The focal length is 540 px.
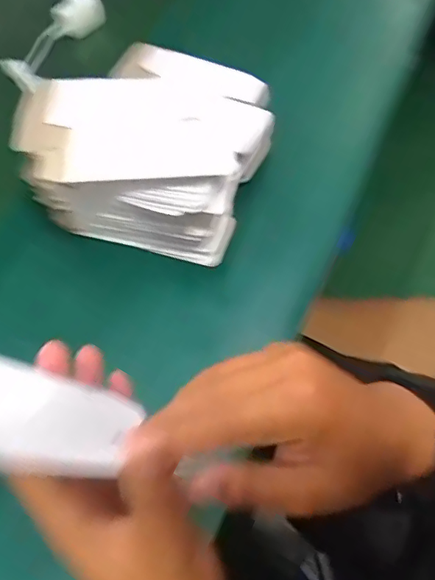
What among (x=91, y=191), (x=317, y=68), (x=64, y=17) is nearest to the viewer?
(x=91, y=191)

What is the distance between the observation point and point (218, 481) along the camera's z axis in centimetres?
26.1

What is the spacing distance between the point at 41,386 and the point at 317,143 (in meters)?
1.118

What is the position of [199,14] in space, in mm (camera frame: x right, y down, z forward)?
(-44, -654, 1251)

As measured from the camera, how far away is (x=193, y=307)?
531 millimetres

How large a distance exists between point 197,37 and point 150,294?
95.9 centimetres

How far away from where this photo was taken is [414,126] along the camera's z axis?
1.142m

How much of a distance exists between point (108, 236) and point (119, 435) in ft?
0.957

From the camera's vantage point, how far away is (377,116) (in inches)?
44.27

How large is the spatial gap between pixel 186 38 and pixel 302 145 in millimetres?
377

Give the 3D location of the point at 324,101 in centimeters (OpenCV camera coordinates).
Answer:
(22.9, -40.4, 115.1)

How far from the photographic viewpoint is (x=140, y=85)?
0.520 metres

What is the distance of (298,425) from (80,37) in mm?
705

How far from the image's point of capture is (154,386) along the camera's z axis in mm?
523

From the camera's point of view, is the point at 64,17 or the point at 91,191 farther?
the point at 64,17

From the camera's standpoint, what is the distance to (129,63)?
611mm

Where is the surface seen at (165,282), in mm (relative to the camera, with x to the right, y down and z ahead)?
(-51, -8, 538)

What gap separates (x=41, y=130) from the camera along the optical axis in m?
0.489

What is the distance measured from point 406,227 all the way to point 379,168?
0.175m

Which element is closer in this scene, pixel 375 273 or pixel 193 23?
pixel 193 23

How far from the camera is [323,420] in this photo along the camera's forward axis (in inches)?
10.23

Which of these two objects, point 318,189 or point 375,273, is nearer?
point 318,189

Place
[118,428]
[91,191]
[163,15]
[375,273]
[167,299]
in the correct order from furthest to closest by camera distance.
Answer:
[375,273], [163,15], [167,299], [91,191], [118,428]
